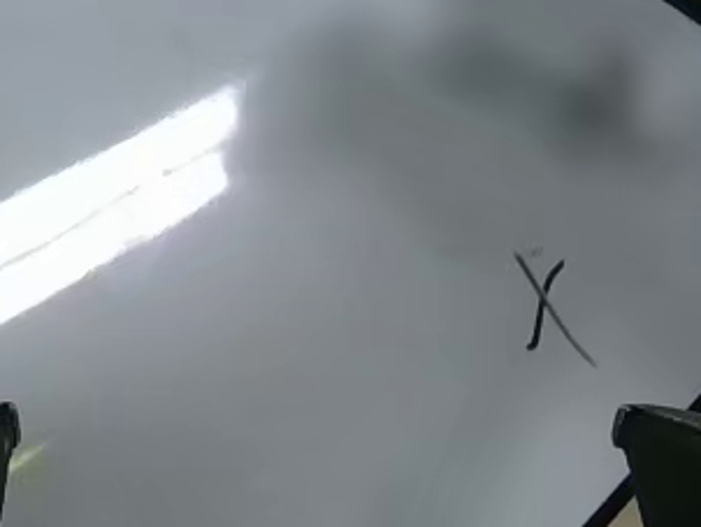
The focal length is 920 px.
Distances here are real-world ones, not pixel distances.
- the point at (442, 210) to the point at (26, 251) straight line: 0.09 m
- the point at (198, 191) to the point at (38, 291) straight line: 0.04 m
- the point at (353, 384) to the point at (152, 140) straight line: 0.06 m
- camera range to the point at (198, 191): 0.17 m
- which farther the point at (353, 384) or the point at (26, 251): The point at (353, 384)
